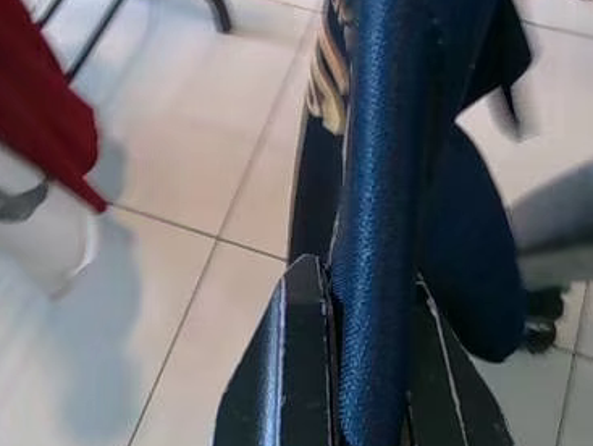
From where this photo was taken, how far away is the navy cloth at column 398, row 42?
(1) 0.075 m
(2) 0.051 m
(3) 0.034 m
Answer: 1
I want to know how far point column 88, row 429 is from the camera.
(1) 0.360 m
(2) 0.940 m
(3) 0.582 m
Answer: 2
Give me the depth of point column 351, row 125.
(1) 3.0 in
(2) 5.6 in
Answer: 1
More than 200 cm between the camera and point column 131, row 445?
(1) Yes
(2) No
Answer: 2
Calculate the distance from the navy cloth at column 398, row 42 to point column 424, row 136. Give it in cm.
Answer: 1.1 cm
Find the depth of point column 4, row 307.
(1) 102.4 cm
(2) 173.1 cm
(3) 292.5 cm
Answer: 1
